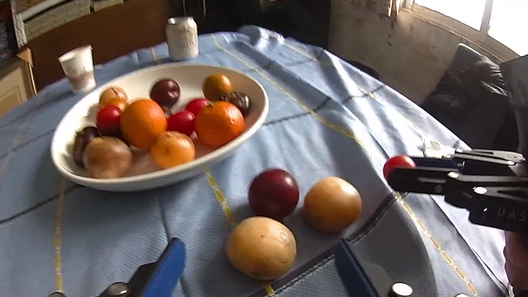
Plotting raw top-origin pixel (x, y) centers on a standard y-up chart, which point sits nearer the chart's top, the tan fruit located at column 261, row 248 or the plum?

the tan fruit

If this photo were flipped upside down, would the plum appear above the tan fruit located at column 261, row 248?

no

